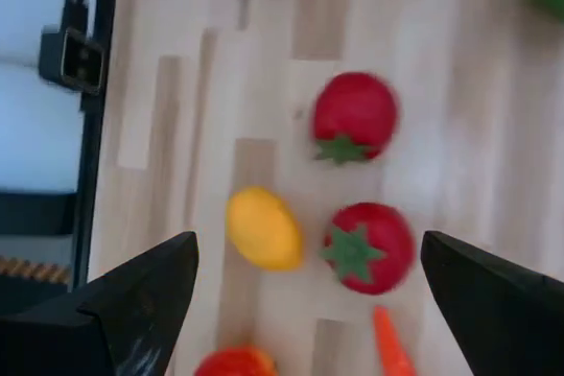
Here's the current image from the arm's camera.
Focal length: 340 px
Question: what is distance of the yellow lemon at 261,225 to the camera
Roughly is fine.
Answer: Depth: 26 cm.

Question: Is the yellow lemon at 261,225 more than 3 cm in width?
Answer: yes

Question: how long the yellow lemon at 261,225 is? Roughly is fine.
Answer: Around 7 cm long.

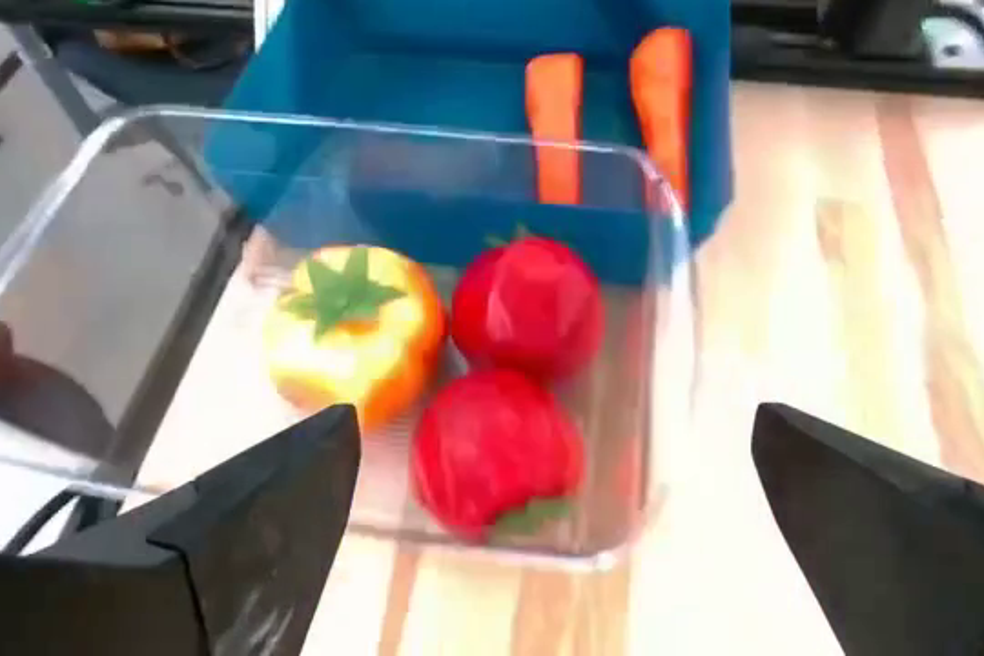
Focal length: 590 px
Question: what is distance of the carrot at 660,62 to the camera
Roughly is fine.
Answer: Depth: 35 cm.

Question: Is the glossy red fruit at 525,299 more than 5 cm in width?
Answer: yes

